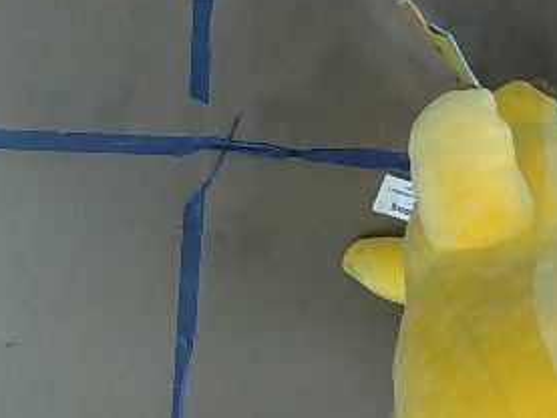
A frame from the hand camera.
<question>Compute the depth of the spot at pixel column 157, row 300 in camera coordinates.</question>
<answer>Close to 48.2 centimetres.</answer>
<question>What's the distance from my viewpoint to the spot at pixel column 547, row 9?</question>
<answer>I'd estimate 48.7 centimetres.</answer>
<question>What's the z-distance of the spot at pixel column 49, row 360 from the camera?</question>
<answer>Maybe 47.9 centimetres.</answer>
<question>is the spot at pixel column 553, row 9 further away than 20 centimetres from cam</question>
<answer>yes</answer>
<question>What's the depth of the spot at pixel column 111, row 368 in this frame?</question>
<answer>It's roughly 48.4 centimetres from the lens.</answer>
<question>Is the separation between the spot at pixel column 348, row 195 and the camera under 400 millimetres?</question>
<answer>no</answer>
